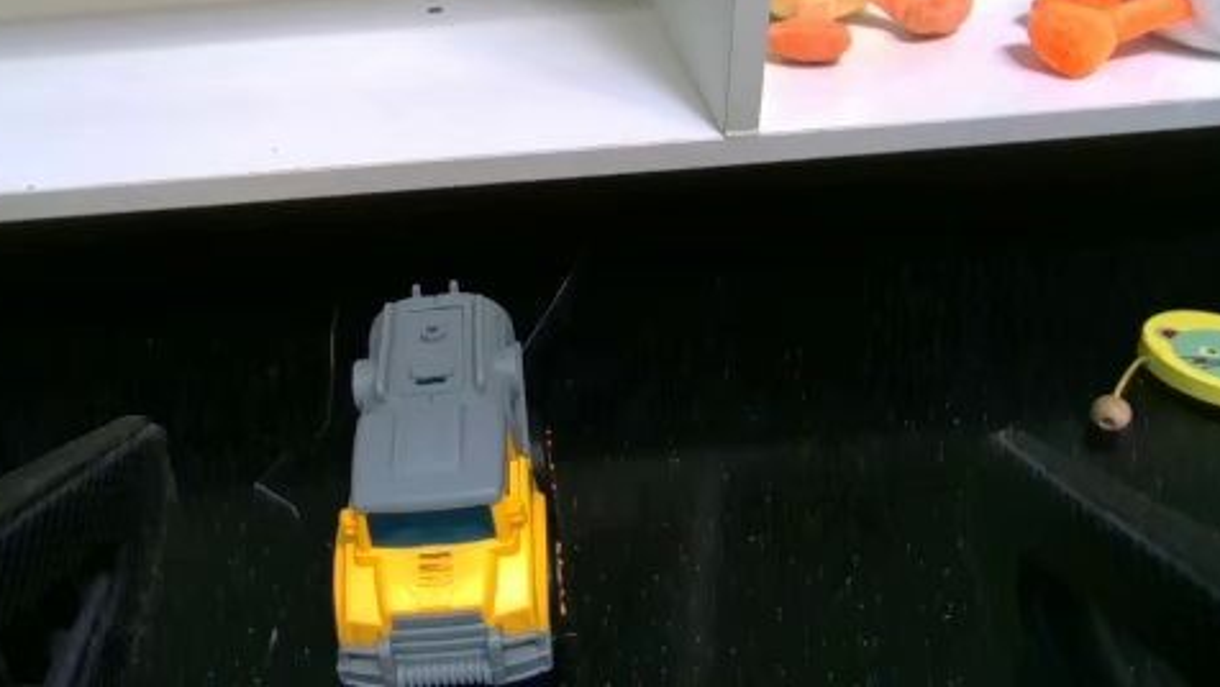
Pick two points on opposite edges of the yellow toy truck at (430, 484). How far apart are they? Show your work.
True size ≈ 4.9 cm
Endpoints: (352, 488), (534, 480)
Size in the image = √((534 - 352)² + (488 - 480)²) = 182 px
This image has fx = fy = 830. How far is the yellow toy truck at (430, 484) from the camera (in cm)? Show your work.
Depth = focal length · true size / size in the image = 830 · 4.9 / 182 = 22.3 cm
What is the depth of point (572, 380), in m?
0.333
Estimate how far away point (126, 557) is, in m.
0.091
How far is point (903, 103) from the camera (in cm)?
32.1
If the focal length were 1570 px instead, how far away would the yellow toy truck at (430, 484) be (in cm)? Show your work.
Depth = focal length · true size / size in the image = 1570 · 4.9 / 182 = 42.3 cm
